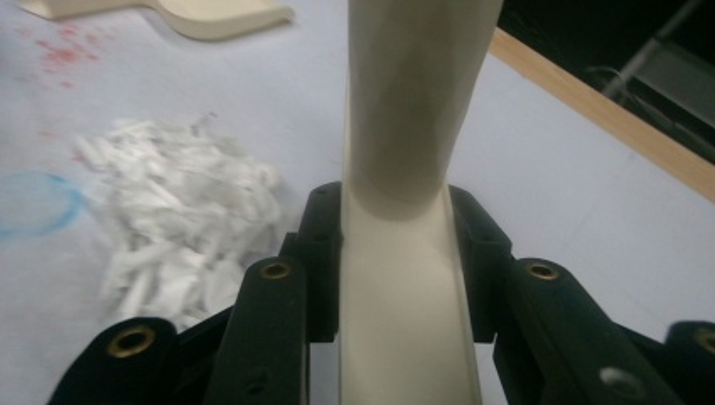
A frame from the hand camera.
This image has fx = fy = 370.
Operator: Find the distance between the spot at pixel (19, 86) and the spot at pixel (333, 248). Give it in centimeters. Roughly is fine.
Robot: Approximately 28 cm
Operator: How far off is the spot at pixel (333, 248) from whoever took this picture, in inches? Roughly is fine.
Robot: Approximately 3 in
